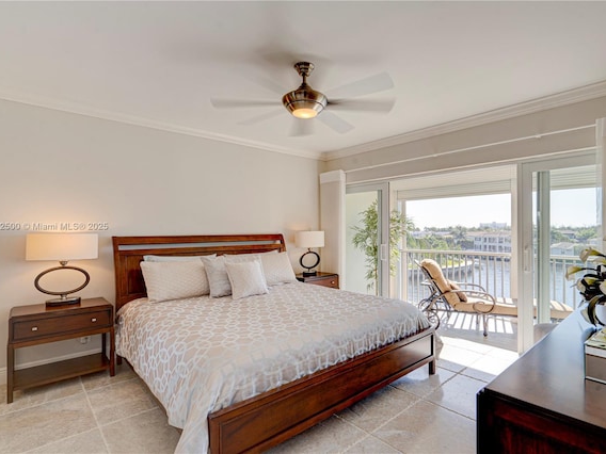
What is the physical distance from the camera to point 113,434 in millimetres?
2240

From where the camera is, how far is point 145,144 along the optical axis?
3.73 metres

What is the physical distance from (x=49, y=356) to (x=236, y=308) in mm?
1912

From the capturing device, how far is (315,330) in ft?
7.43

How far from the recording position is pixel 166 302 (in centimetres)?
314

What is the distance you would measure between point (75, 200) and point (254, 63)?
227 cm

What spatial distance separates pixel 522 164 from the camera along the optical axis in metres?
3.39

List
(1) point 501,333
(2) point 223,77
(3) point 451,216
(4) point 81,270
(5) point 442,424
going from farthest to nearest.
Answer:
(3) point 451,216 → (1) point 501,333 → (4) point 81,270 → (2) point 223,77 → (5) point 442,424

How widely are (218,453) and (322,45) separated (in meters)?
2.51

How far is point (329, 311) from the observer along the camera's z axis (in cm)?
271

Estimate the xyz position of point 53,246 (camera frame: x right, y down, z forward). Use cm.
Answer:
(-208, 17, 282)

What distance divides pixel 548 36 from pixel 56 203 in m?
4.23

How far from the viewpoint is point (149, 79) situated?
2745 mm

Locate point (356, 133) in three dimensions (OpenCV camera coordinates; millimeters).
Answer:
(711, -1222, 4293)

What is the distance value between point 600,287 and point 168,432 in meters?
2.57

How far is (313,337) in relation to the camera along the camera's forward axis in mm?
2190

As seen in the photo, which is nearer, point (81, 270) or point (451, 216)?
point (81, 270)

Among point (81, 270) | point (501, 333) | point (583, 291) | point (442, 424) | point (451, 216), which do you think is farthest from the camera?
point (451, 216)

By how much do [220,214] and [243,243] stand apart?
19.5 inches

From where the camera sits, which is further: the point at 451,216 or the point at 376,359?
the point at 451,216

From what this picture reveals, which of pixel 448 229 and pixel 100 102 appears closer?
pixel 100 102

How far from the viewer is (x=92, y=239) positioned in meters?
3.03

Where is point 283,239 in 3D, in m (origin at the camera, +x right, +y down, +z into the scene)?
(-0.28, 0.18, 4.86)
